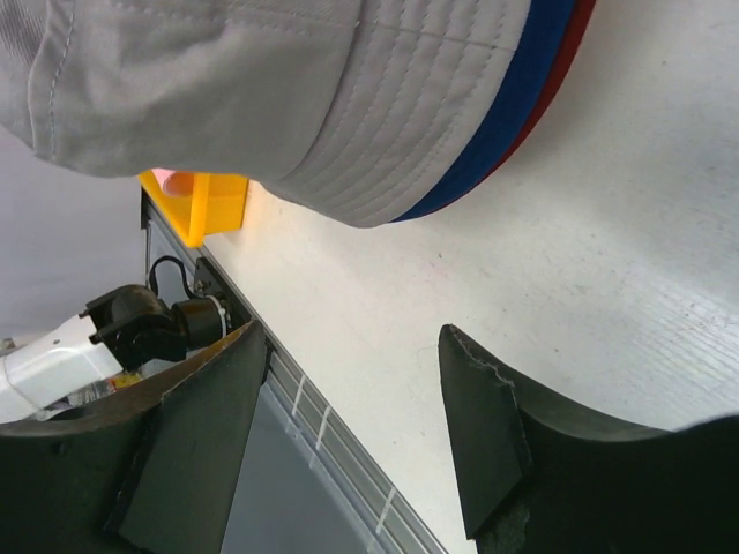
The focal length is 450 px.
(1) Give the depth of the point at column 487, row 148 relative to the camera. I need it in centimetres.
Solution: ~17.7 centimetres
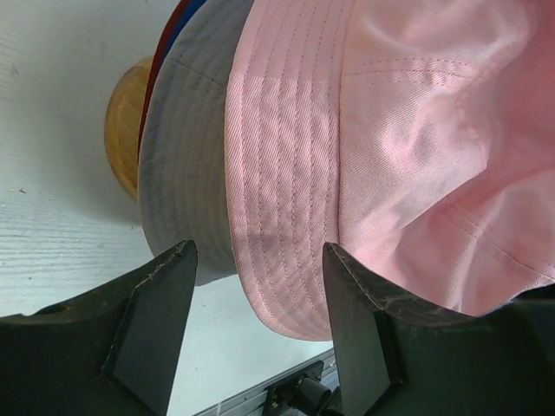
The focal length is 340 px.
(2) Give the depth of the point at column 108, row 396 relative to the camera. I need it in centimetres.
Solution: ~7.4 centimetres
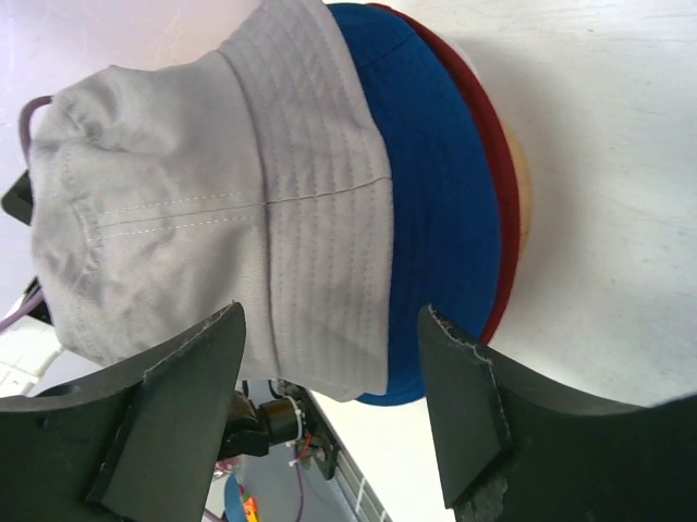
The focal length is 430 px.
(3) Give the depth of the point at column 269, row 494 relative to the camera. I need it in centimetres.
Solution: ~88.4 centimetres
